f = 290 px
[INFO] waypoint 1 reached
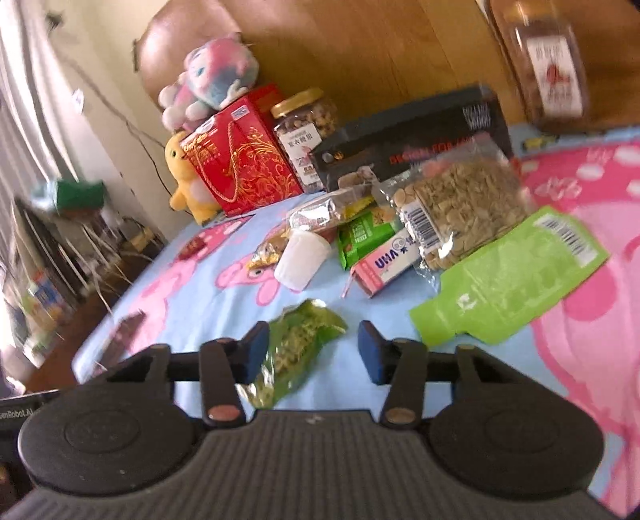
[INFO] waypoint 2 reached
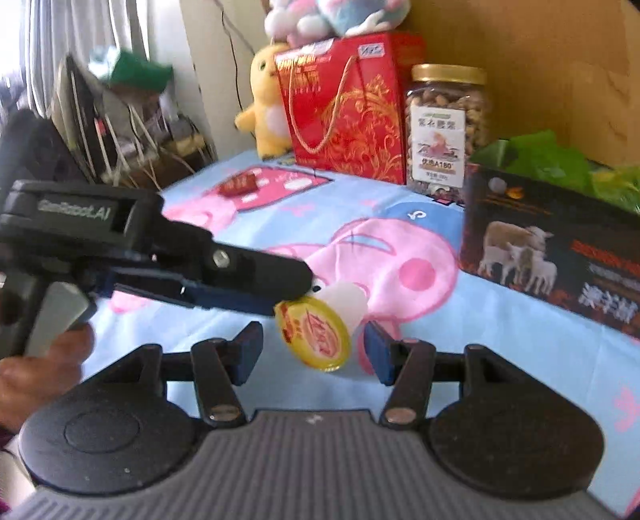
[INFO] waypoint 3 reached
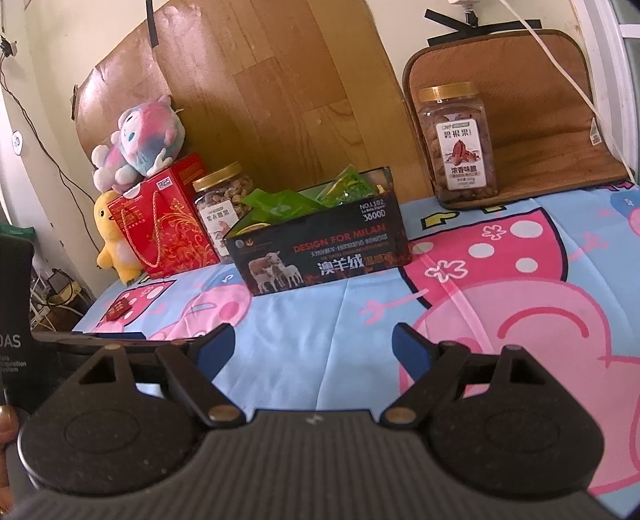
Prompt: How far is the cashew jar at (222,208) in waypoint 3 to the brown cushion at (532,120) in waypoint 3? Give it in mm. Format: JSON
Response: {"answer_mm": 546}

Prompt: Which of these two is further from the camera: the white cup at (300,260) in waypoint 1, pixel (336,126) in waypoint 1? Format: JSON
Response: {"answer": "pixel (336,126) in waypoint 1"}

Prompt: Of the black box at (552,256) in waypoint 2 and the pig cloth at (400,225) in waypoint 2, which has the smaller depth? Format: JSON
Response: {"answer": "black box"}

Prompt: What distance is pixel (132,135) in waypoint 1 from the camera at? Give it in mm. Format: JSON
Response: {"answer_mm": 725}

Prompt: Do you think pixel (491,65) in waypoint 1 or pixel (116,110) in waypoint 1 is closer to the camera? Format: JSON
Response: {"answer": "pixel (491,65) in waypoint 1"}

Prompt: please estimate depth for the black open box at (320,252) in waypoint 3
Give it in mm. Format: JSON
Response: {"answer_mm": 322}

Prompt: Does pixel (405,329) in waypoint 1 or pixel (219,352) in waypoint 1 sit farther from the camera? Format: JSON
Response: {"answer": "pixel (405,329) in waypoint 1"}

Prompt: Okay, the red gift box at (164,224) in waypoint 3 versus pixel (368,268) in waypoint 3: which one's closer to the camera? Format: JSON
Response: {"answer": "pixel (368,268) in waypoint 3"}

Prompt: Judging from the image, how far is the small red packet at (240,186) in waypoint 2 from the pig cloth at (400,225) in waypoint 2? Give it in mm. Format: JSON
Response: {"answer_mm": 260}

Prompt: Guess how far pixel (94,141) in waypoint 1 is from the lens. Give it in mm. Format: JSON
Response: {"answer_mm": 645}

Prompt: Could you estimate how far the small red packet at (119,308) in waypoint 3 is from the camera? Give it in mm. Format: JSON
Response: {"answer_mm": 497}

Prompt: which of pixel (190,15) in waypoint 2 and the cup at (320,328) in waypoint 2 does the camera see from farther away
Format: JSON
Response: {"answer": "pixel (190,15) in waypoint 2"}

